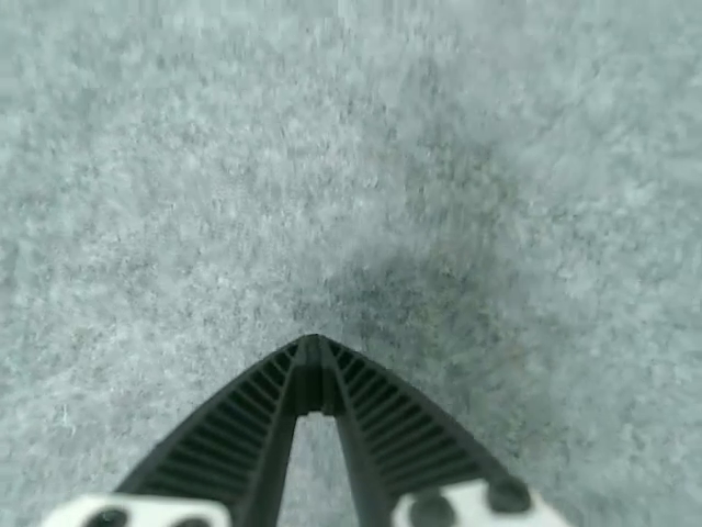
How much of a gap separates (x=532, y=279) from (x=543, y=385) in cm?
3.8

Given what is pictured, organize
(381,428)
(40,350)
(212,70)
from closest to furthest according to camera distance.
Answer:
(381,428) < (40,350) < (212,70)

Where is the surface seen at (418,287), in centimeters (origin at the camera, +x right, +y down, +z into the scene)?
(2.5, 0.8, 18.0)

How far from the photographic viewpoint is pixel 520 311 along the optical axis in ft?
0.595

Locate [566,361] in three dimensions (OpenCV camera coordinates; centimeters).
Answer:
(7.8, 3.5, 17.9)

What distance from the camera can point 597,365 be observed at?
0.591ft

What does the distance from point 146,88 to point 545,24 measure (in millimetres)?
160

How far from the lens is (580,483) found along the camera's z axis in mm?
172

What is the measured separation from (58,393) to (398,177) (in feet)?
0.453

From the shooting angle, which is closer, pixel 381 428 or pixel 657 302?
pixel 381 428

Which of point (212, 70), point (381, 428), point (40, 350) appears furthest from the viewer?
point (212, 70)

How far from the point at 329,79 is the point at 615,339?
0.474 ft

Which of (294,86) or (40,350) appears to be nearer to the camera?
(40,350)

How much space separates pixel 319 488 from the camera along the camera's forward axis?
0.164 m

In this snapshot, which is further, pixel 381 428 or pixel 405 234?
pixel 405 234

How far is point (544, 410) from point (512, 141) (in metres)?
0.101

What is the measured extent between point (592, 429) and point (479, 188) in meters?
0.096

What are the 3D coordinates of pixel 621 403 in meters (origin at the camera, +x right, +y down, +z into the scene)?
(0.098, 0.050, 0.179)

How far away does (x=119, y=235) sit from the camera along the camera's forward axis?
173 mm

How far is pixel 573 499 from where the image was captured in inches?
6.73

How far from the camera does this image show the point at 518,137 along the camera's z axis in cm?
19.3

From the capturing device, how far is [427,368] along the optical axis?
175 millimetres

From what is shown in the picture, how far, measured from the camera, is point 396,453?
88 millimetres
